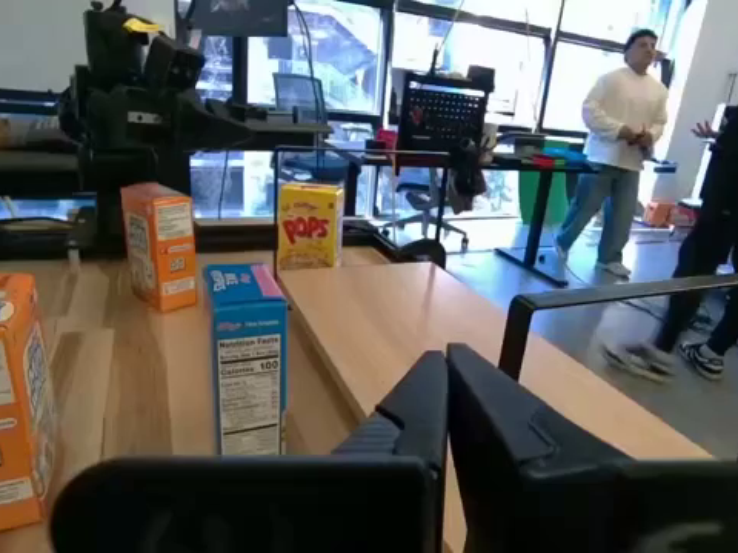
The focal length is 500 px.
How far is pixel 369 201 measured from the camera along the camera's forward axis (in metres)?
3.54

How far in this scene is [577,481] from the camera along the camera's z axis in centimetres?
4.3

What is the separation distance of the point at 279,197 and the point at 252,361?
291 mm

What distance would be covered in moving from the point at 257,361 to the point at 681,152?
5.42m

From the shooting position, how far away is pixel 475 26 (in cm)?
383.4

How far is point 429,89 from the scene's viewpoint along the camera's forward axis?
7.919 ft

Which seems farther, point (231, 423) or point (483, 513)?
point (231, 423)

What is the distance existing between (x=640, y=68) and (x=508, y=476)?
3.54m

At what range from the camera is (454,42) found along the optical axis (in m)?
3.82

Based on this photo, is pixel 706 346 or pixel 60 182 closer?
pixel 60 182

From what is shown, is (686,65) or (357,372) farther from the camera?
(686,65)

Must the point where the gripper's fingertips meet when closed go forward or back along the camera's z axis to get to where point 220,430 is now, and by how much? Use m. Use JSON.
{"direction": "forward", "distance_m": 0.203}

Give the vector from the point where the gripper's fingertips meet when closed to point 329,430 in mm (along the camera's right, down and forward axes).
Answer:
(-46, 98, 272)

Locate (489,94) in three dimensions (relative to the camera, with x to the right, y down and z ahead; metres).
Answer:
(0.632, -0.950, 2.565)

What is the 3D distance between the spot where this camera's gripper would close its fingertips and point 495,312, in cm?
40.9

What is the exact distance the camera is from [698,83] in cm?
437.2

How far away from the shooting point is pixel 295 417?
0.39 m

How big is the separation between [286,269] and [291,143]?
0.70 m

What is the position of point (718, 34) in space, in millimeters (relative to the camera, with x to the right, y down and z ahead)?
(3114, -2158, 4217)

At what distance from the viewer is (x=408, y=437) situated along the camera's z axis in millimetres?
64

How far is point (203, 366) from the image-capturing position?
454mm

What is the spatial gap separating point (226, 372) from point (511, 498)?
26.0 centimetres

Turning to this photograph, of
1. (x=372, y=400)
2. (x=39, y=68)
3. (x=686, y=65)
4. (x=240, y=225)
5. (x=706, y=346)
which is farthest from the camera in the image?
(x=686, y=65)

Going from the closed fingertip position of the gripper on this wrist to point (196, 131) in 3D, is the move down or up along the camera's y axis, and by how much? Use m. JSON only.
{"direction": "up", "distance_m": 0.172}

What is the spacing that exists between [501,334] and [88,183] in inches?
21.03

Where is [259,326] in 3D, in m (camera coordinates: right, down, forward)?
(-0.064, 0.029, 0.296)

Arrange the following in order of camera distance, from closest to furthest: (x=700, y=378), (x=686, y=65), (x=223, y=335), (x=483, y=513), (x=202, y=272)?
1. (x=483, y=513)
2. (x=223, y=335)
3. (x=202, y=272)
4. (x=700, y=378)
5. (x=686, y=65)
